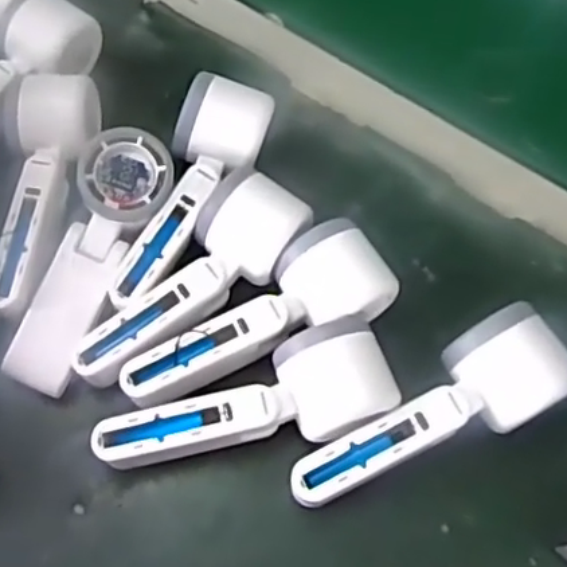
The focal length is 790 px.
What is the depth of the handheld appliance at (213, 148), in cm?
49.1
